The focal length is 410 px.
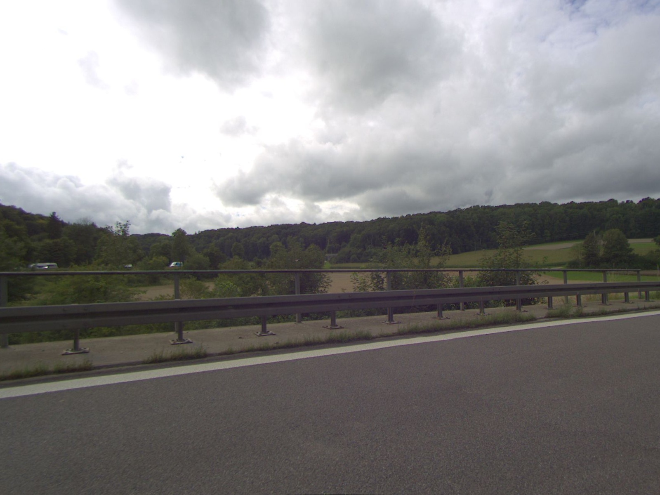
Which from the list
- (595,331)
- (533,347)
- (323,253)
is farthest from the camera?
(323,253)

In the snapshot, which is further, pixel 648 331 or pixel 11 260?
pixel 11 260

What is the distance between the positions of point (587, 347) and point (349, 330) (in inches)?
149

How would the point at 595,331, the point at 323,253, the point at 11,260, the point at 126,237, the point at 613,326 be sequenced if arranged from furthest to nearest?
the point at 11,260, the point at 126,237, the point at 323,253, the point at 613,326, the point at 595,331

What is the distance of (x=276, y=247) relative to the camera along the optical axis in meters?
19.2

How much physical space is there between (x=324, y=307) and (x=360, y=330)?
0.76 m

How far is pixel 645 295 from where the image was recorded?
538 inches

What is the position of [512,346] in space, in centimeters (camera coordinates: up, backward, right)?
(-146, -618, 281)

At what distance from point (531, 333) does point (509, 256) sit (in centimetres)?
859

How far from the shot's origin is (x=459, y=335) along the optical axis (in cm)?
687

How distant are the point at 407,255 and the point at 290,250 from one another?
527 cm

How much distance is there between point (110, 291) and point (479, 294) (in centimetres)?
2892

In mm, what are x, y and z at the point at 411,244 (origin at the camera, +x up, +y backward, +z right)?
(132, -17169, 3460)

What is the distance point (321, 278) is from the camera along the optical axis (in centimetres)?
1819

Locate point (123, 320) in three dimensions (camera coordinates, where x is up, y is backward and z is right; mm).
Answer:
(-941, -5479, -2749)

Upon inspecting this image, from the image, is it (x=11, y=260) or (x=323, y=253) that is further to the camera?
(x=11, y=260)

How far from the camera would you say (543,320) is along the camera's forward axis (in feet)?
27.5

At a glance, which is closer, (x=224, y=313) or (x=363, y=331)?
(x=224, y=313)

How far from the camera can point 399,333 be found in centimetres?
700

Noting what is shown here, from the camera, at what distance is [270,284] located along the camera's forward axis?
72.6 feet

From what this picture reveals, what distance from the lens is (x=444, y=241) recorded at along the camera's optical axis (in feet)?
52.9

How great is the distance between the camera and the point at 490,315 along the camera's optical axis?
27.0 feet

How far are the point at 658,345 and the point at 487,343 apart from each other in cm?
274
